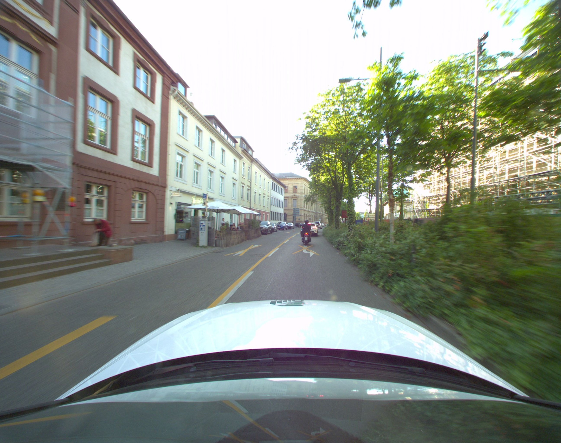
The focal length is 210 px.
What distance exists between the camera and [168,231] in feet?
47.2

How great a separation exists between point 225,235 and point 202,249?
2.26 m

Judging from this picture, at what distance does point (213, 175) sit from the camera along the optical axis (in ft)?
69.1

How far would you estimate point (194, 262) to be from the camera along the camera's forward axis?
8.26m

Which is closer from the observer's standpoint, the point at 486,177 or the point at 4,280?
the point at 4,280

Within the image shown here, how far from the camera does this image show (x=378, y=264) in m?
5.06

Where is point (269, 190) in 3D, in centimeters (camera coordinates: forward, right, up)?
(4588, -323, 651)

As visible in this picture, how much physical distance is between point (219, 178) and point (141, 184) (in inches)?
433

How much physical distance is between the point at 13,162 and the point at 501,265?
36.1 feet

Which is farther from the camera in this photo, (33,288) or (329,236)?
(329,236)

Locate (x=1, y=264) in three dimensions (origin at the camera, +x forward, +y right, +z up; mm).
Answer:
(4884, -6575, -1009)

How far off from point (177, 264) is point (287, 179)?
6646 centimetres

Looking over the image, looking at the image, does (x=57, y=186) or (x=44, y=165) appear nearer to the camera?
(x=44, y=165)

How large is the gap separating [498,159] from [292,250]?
24.2 meters

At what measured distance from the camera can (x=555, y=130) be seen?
222 centimetres

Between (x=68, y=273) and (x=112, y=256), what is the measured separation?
1.42m

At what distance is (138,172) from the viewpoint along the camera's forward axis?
460 inches

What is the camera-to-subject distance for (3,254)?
225 inches

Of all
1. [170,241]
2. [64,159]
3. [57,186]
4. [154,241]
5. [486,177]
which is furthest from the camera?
[486,177]

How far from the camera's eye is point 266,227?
989 inches

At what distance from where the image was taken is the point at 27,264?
534 cm

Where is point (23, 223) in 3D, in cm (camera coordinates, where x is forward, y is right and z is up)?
(671, -835, -9)

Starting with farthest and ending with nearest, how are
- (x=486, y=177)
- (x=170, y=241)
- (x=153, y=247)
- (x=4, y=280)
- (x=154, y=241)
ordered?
(x=486, y=177) > (x=170, y=241) > (x=154, y=241) > (x=153, y=247) > (x=4, y=280)
